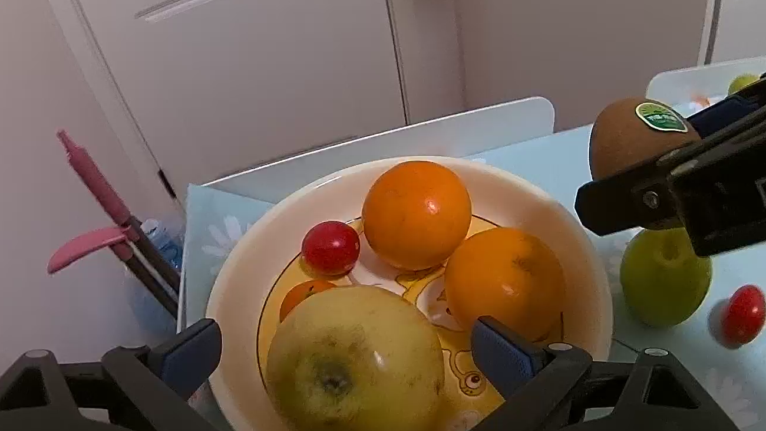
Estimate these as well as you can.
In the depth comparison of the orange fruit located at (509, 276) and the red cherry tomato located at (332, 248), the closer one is the orange fruit.
